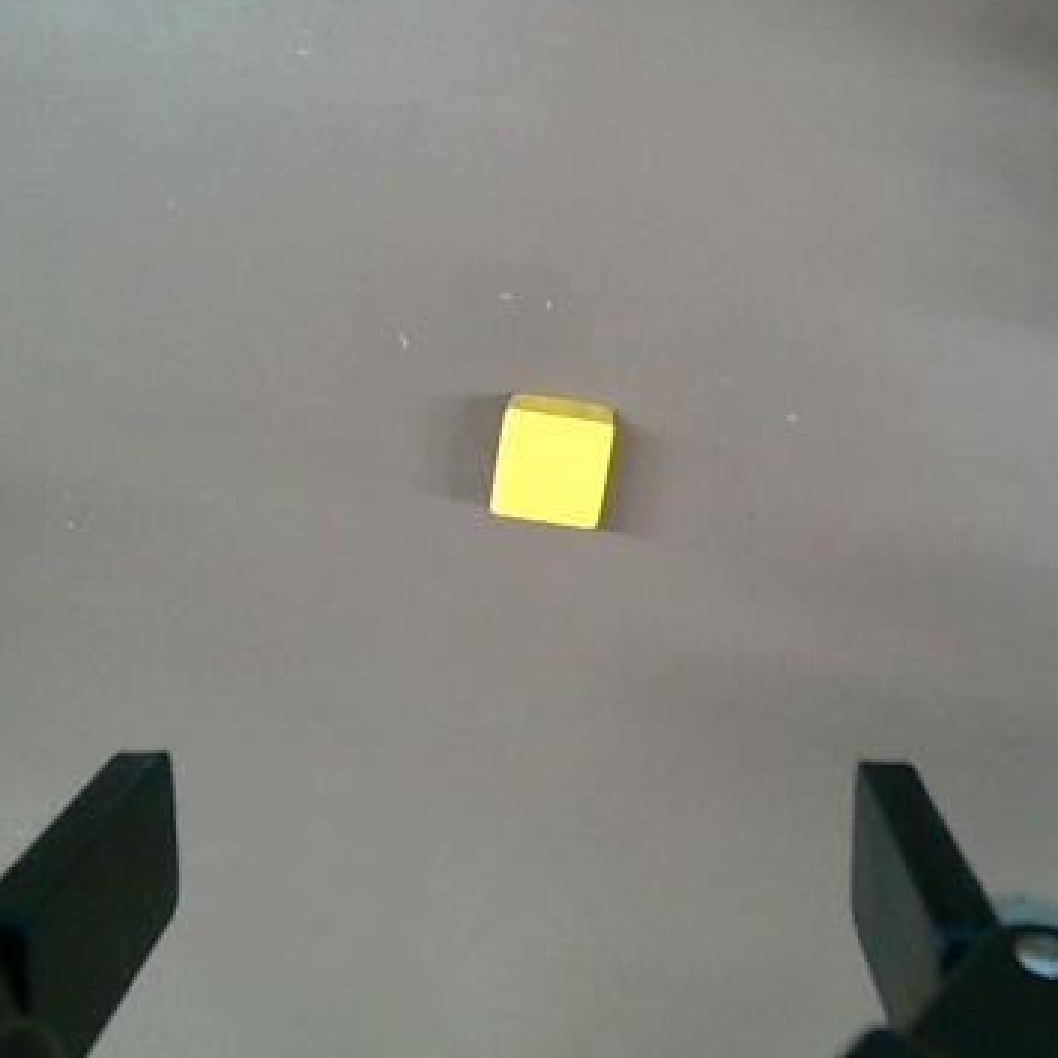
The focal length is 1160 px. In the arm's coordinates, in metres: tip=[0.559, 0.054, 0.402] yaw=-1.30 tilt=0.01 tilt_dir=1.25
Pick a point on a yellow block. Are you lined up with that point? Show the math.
Yellow block: pixel (557, 440)
Where the gripper would land: (579, 409)
Gap right in the picture ≈ -0.009 m
Gap up in the picture ≈ -0.011 m
Picture right, in the arm's axes = (cos(yaw), sin(yaw)) = (cos(-1.30), sin(-1.30)) = (0.267, -0.964)
Picture up, in the arm's axes = (-sin(yaw), cos(yaw)) = (0.964, 0.267)
Move = gap right · picture right + gap up · picture up = -0.009 · (0.267, -0.964) + (-0.011) · (0.964, 0.267) = (-0.013, 0.006) m
Target = tip + move = (0.559, 0.054) + (-0.013, 0.006) = (0.546, 0.060) m
Length of the move = √((-0.013)² + 0.006²) = 0.014 m
Lined up (within 0.02 m)? 0.014 < 0.02, so yes
